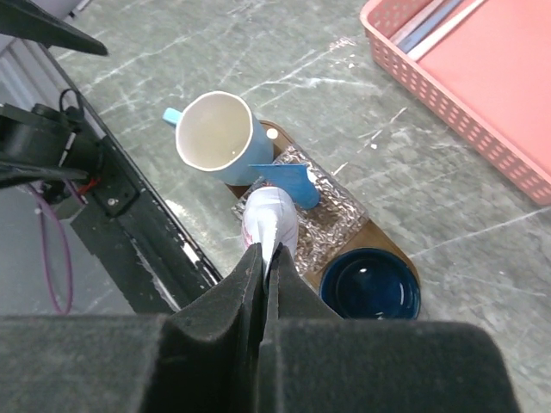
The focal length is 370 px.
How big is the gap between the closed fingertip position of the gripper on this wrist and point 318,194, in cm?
21.1

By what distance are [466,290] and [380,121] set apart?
8.73 inches

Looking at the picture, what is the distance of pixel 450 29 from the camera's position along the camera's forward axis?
45.2 centimetres

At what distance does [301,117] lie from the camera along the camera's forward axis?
0.494 m

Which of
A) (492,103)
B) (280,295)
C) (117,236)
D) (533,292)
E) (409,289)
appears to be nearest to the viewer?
(280,295)

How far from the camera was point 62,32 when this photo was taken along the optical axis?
0.247m

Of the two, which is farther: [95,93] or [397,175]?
[95,93]

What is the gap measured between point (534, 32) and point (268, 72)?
32.8 cm

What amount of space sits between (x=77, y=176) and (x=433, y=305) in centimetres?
37.6

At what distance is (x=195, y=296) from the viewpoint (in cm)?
49.5

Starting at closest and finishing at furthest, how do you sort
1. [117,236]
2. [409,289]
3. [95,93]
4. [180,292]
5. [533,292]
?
[409,289]
[533,292]
[180,292]
[117,236]
[95,93]

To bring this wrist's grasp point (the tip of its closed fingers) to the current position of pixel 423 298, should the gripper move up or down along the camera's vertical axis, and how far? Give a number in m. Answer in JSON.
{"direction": "down", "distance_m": 0.087}

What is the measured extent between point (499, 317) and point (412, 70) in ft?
0.929

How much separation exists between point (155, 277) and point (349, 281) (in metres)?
0.280

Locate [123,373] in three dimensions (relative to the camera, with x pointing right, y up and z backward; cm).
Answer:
(-1.2, -1.4, -3.1)

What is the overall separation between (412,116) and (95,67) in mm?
497

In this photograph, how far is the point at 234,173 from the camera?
38.0 centimetres

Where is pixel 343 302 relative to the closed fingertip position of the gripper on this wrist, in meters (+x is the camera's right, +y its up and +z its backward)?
(0.068, -0.073, -0.203)

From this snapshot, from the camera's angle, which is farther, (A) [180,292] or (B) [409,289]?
(A) [180,292]

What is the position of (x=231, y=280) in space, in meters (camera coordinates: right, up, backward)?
(-0.012, -0.020, -0.103)

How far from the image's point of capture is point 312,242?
0.357 metres

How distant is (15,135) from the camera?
429 millimetres

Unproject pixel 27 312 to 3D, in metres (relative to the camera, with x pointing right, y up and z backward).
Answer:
(-0.371, -0.159, -0.562)

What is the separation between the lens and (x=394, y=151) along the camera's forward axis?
17.87 inches

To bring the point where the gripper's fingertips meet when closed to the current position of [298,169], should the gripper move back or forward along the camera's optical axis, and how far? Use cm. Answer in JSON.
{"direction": "forward", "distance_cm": 15.6}

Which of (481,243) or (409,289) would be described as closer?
(409,289)

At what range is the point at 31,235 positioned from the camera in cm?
58.1
